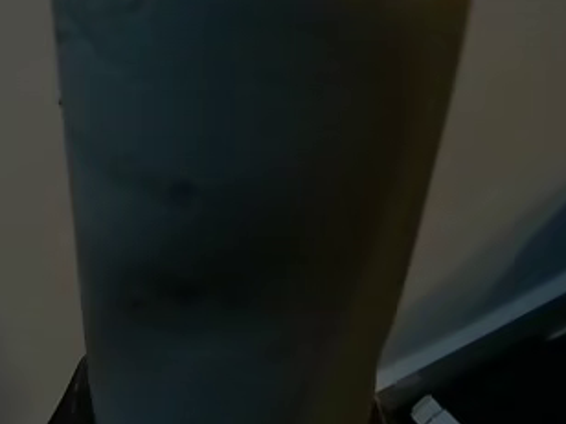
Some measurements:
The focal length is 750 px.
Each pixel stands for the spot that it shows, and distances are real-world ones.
Measured point to point, pixel <524, 142> and pixel <397, 13> are forty-five centimetres apart.
Relative to the camera, pixel <508, 184> sits at a depth of fifty-two centimetres.
Of pixel <421, 379> and pixel <524, 142>, the lower depth value goes to pixel <524, 142>.
Pixel <397, 13> lies at roughly six centimetres from the camera.
The z-distance from the camera to pixel <557, 285> is seventy centimetres.
Relative to the camera, pixel <421, 406> sits at a depth of seventy-one centimetres.
